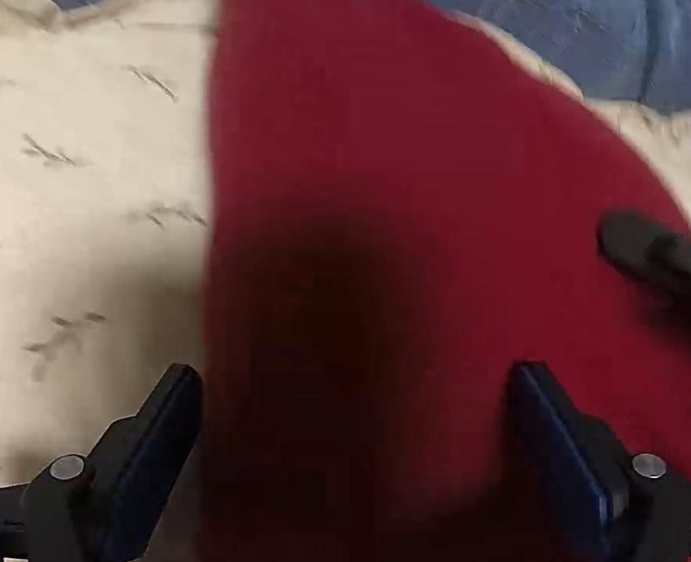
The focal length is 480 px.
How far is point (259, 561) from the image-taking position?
0.098m

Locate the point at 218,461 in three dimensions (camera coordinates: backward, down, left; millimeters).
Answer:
(-108, 44, 31)

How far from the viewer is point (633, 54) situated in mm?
323

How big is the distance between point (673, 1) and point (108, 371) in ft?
1.543

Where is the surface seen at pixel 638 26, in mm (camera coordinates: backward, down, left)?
(-305, -207, -245)

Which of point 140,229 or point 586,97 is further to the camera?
point 586,97

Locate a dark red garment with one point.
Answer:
[390,193]

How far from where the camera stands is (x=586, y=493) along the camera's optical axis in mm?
73

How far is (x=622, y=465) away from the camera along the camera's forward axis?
7.2 centimetres

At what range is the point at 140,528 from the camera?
7.4cm

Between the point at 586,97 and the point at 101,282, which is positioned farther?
the point at 586,97

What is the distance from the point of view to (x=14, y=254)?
0.123 metres

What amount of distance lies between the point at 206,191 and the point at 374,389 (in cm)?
9.0

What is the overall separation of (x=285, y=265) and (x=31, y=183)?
0.096 meters

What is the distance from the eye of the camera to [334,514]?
0.103 m

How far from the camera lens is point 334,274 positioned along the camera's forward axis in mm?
126

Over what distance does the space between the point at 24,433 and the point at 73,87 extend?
13.5cm

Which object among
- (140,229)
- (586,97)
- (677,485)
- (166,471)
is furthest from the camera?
(586,97)
